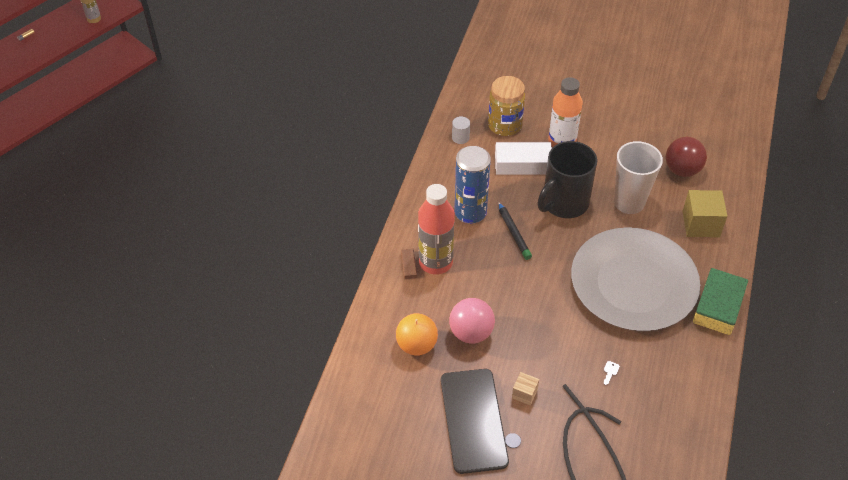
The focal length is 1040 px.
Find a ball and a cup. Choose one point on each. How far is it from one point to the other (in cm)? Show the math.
Ball: pixel (686, 156), depth ~ 169.7 cm
Cup: pixel (632, 183), depth ~ 162.8 cm
Gap across the image ~ 11.3 cm
Depth gap = 169.7 - 162.8 = 6.9 cm
Total distance = sqrt(gap across the image**2 + depth gap**2) = sqrt(11.3**2 + 6.9**2) = 13.2 cm
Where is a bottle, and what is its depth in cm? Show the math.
Position in the image: (436, 231)
Edge pixels: (418, 229), (453, 229)
Apparent span = 453 - 418 = 35 px
Physical span ~ 5.2 cm
Distance from the camera = focal length * physical span / apparent span = 1040 * 5.2 / 35 = 154.5 cm
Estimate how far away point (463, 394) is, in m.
1.480
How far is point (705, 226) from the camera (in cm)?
164.4
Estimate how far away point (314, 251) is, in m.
2.831
